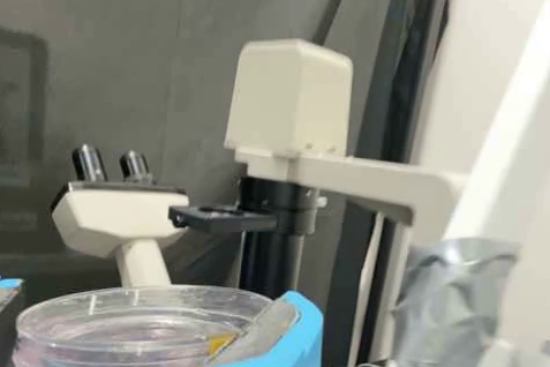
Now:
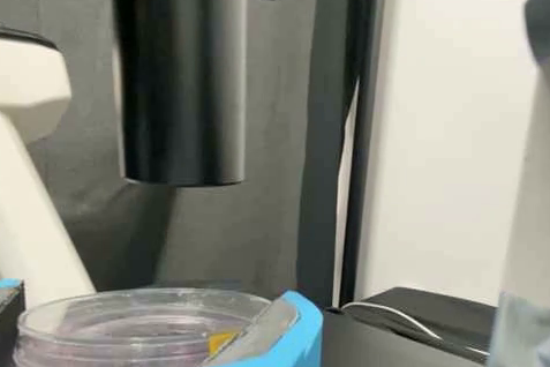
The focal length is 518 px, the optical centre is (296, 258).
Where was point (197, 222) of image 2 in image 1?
hidden
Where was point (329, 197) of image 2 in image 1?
[356, 269]
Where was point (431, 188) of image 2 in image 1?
hidden
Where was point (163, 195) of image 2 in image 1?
[224, 262]
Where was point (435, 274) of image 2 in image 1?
hidden
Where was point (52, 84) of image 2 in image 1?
hidden
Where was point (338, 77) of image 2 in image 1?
hidden
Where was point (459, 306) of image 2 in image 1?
out of view
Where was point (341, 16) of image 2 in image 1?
[382, 129]
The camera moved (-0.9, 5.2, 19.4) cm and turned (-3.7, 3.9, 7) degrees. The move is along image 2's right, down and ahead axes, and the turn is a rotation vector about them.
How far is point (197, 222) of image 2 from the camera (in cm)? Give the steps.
Same point in image 1: hidden, so can't triangulate
Estimated depth ≈ 74.8 cm
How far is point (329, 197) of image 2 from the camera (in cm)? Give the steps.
Same point in image 1: (356, 269)
Lens distortion: small
Without the rotation = (356, 269) rotated by (3.7, -3.9, -7) degrees = (319, 230)
Parallax in y = 230 − 197 = 33 px
Pixels from centre = 230 − 258 = -28 px
Depth = (focal length × move down − pixels from centre × move ahead) / parallax = (518 × 5.2 − (-28) × 19.4) / 33 = (2693.6 − (-543.2)) / 33 = 3236.8 / 33 = 98.1 cm
